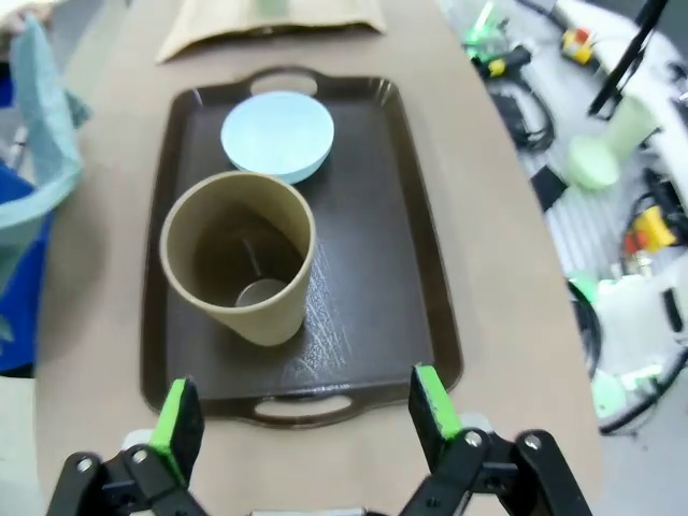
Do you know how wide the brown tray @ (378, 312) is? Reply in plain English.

The span of the brown tray @ (378, 312) from edge to edge is 286 millimeters.

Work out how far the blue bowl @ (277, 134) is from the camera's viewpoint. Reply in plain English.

In camera coordinates, the blue bowl @ (277, 134) has a depth of 376 millimeters.

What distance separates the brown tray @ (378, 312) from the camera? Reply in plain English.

From where the picture was taken, the brown tray @ (378, 312) is about 364 millimeters away.

